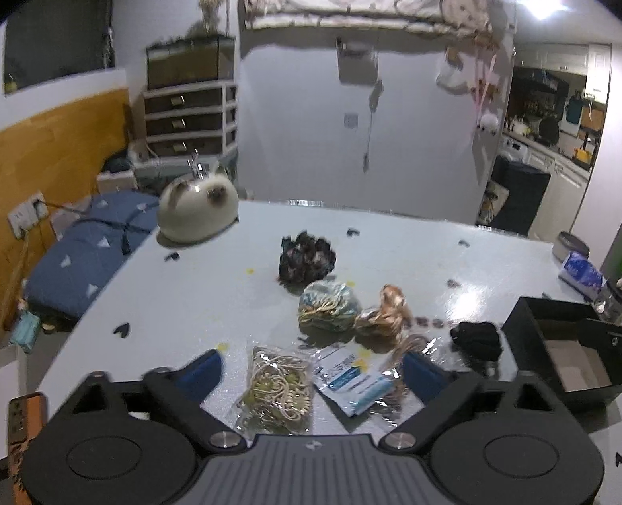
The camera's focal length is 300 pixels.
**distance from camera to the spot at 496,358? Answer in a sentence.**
The spot at 496,358 appears at a camera distance of 31.4 cm.

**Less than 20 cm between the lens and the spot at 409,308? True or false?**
false

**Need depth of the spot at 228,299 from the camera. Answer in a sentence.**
Seen from the camera, the spot at 228,299 lies at a depth of 42.3 cm.

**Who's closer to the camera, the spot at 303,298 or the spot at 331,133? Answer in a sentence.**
Out of the spot at 303,298 and the spot at 331,133, closest to the camera is the spot at 303,298.

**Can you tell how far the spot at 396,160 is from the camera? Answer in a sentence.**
As far as I can tell, the spot at 396,160 is 119.9 cm from the camera.

